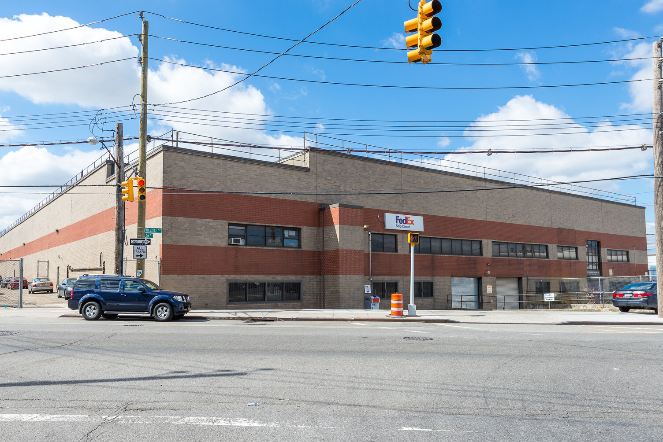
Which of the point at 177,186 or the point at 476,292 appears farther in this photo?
the point at 476,292

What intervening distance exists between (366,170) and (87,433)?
2706 centimetres

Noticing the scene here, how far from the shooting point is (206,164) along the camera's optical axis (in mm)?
25386

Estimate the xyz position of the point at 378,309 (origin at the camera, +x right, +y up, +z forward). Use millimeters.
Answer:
(2672, -5075, 29135)

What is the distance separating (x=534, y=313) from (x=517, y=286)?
15927mm

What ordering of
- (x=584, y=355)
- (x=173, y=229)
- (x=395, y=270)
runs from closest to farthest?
(x=584, y=355)
(x=173, y=229)
(x=395, y=270)

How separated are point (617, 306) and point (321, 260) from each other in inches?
601

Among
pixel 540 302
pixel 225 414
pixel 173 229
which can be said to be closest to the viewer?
pixel 225 414

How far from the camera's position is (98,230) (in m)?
31.7

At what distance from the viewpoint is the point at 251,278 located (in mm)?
26442

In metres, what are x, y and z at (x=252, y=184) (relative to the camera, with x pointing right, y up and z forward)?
(-4.22, 1.94, 26.82)

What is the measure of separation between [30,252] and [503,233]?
47606mm

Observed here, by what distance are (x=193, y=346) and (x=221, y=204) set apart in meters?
15.4

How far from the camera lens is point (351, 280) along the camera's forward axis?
28.3 m

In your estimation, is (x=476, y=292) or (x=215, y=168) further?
(x=476, y=292)

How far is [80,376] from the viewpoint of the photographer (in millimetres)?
7584

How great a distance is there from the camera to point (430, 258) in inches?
1331

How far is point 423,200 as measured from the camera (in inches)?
1327

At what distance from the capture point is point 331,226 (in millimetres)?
28575

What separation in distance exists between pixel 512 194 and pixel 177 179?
25.9 metres

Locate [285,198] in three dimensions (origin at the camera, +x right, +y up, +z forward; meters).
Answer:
(-2.55, 1.21, 28.04)

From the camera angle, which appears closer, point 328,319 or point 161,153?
point 328,319

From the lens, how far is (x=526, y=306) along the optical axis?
129 ft
